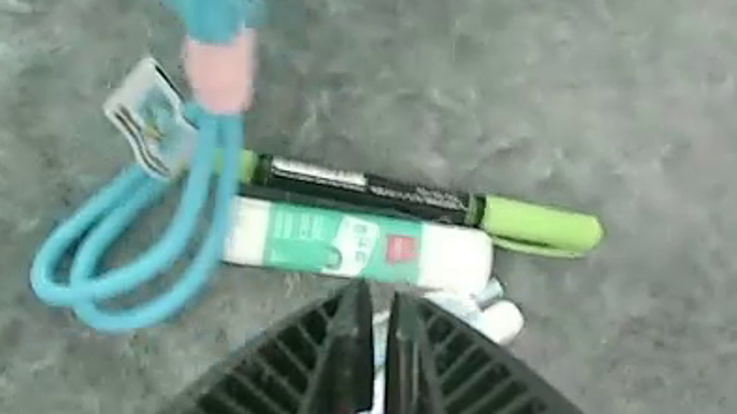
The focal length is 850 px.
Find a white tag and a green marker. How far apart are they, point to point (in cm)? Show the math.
White tag: at (144, 107), depth ≈ 26.6 cm
Green marker: at (522, 225), depth ≈ 27.7 cm
Difference in the image plane ≈ 12.6 cm
Depth difference = 27.7 − 26.6 = 1.1 cm
Straight-line distance = √(difference in the image plane² + depth difference²) = √(12.6² + 1.1²) = 12.6 cm
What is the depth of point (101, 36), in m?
0.270
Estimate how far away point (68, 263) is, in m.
0.259
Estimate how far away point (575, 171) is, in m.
0.293
